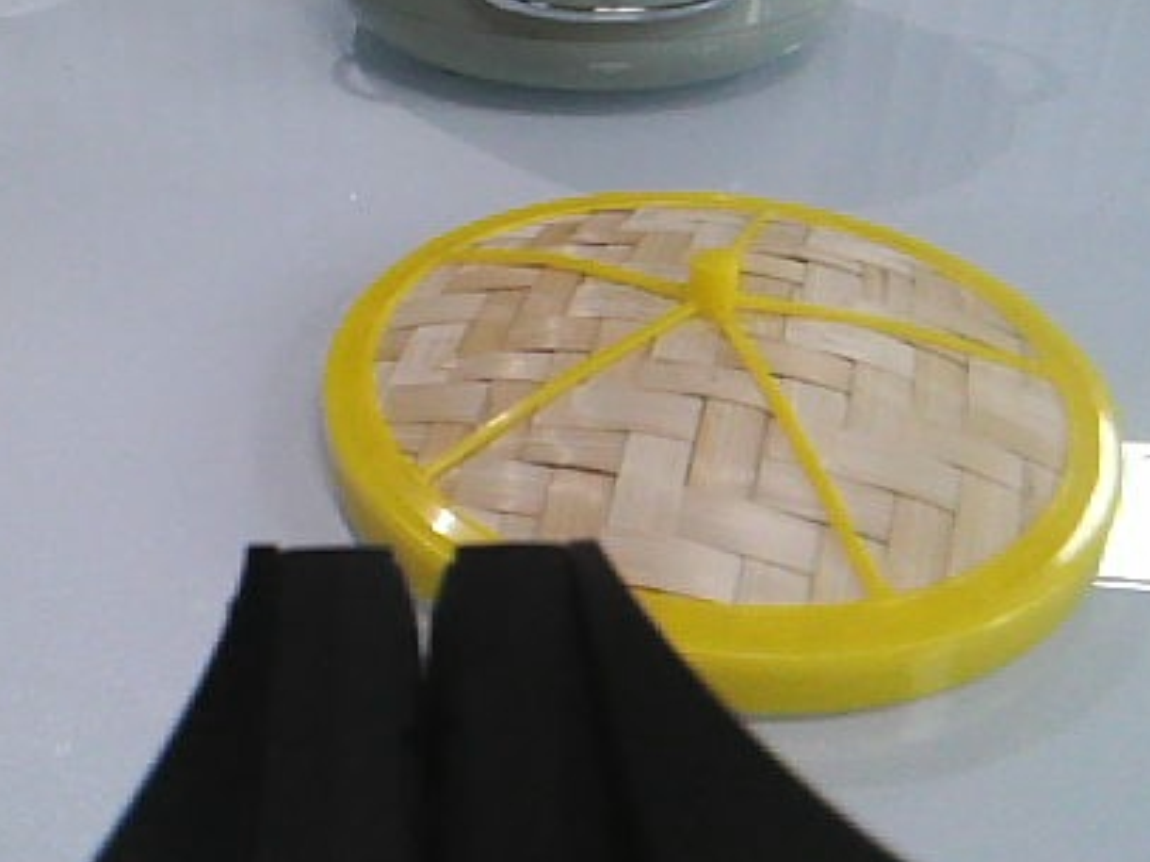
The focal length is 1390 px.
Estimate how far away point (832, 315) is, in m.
0.390
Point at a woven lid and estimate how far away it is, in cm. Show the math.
Pixel: (823, 439)
Endpoints: (363, 301), (1093, 570)
Span in the image = sqrt((1093 - 363)^2 + (570 - 301)^2) = 778 px
True span ≈ 21.0 cm
Distance = focal length * true span / span in the image = 1390 * 21.0 / 778 = 37.5 cm
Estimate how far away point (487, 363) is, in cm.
38.6
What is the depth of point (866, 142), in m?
0.577
